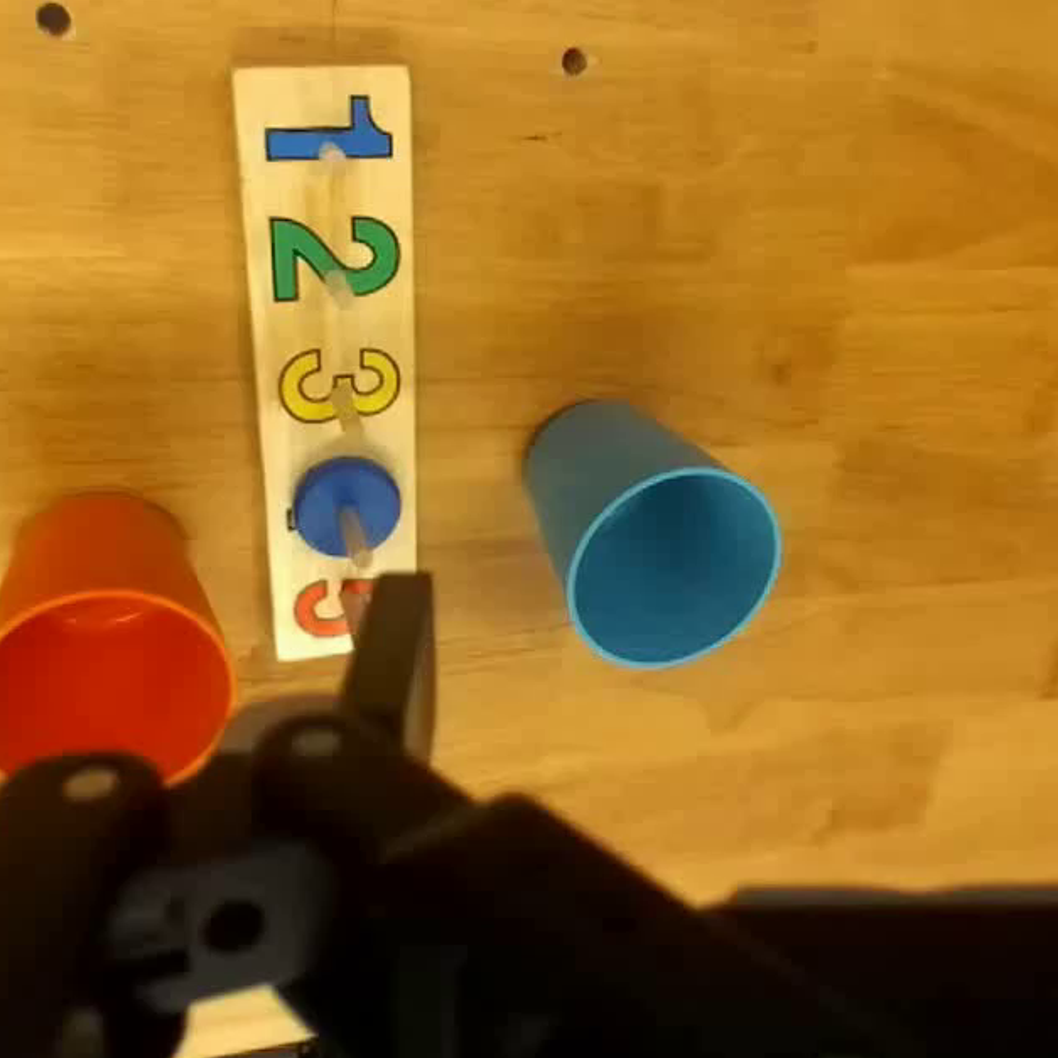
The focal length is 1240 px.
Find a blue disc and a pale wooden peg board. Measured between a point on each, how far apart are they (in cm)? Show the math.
Blue disc: pixel (341, 490), depth: about 43.3 cm
Pale wooden peg board: pixel (333, 221), depth: about 40.1 cm
Gap across the image: about 8.7 cm
Depth gap = 43.3 - 40.1 = 3.2 cm
Total distance = sqrt(gap across the image^2 + depth gap^2) = sqrt(8.7^2 + 3.2^2) = 9.3 cm
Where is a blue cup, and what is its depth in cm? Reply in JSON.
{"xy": [672, 566], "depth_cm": 46.2}
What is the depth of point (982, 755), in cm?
63.3
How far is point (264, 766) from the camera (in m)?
0.11
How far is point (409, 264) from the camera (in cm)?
41.6
